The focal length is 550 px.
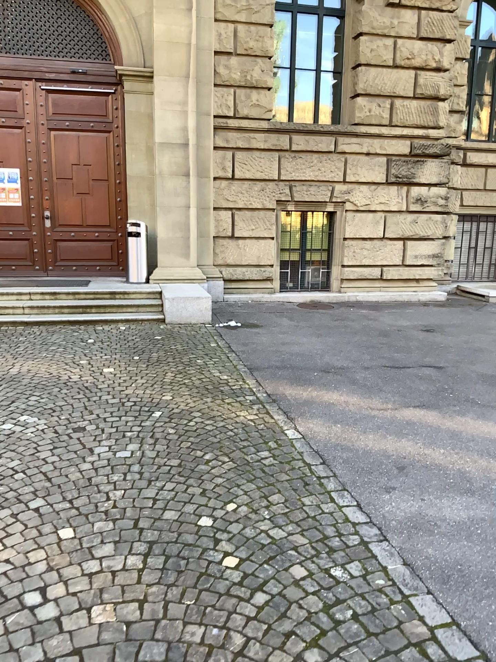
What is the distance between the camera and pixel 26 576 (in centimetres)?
250

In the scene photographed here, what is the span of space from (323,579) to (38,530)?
1470 millimetres

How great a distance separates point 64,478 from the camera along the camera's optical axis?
338 cm

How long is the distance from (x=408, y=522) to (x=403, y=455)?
85 centimetres

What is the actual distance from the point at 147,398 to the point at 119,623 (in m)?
2.60

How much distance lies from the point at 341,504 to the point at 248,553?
71cm

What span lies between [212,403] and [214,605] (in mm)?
2391

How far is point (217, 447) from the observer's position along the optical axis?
387 centimetres

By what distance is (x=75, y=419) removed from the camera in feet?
14.0

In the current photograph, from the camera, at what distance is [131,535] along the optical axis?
2.82m

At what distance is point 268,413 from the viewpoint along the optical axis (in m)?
4.47

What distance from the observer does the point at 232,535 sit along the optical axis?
9.32ft

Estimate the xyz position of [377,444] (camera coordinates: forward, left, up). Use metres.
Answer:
(3.94, -0.93, -0.87)

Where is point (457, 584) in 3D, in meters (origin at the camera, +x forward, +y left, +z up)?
(2.49, -0.95, -1.18)

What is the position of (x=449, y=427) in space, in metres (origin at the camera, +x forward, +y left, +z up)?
(4.27, -1.58, -0.80)

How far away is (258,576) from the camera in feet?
8.27

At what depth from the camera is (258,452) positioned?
3.80 metres
